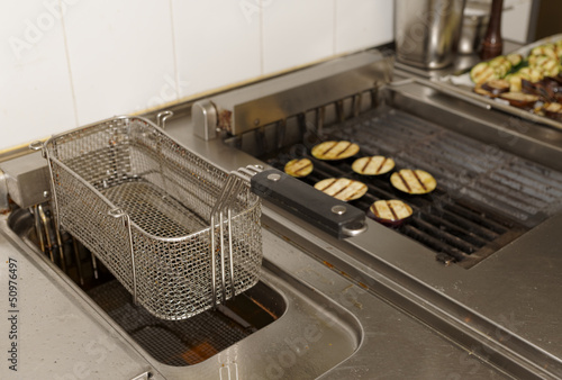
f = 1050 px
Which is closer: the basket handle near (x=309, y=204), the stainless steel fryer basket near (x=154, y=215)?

The basket handle.

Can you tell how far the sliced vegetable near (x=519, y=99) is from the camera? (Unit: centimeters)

169.0 centimeters.

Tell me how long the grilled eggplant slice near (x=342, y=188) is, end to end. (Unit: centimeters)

7.3 centimeters.

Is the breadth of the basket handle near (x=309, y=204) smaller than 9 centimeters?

Yes.

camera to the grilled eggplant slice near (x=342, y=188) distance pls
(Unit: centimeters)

149.7 centimeters.

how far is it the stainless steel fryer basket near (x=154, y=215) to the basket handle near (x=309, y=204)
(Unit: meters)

0.374 meters.

